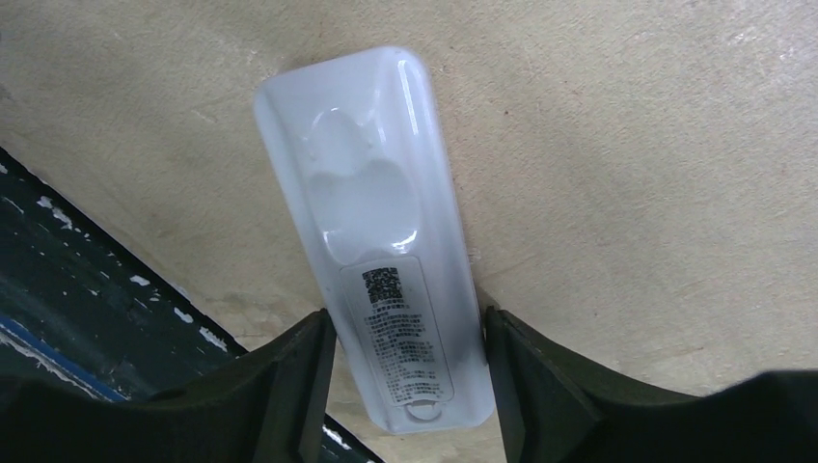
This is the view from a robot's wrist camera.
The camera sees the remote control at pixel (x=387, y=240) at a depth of 11.8 centimetres.
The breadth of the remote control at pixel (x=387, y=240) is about 4.7 centimetres.
